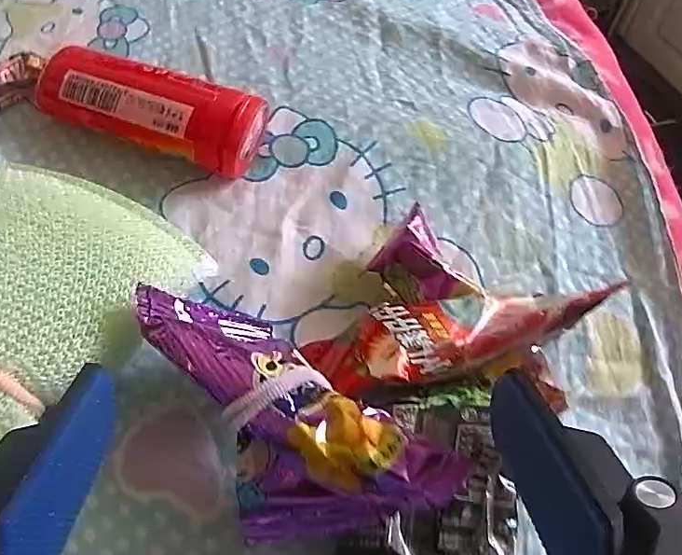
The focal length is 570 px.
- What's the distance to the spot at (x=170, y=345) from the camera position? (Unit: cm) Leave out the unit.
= 13.3
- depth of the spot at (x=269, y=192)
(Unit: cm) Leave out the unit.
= 21.0
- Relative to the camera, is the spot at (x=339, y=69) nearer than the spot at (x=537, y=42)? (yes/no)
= Yes
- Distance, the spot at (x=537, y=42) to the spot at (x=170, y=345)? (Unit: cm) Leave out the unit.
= 27.2
